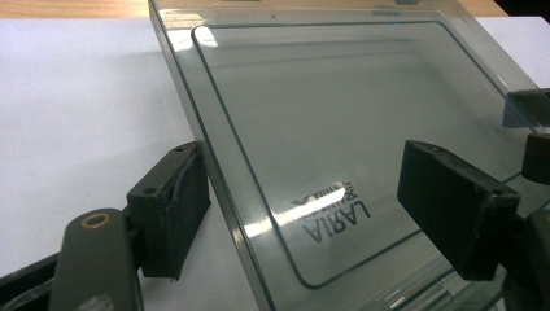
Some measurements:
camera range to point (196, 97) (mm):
107
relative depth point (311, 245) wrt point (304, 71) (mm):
-64
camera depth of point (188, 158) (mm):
82
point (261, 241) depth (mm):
85
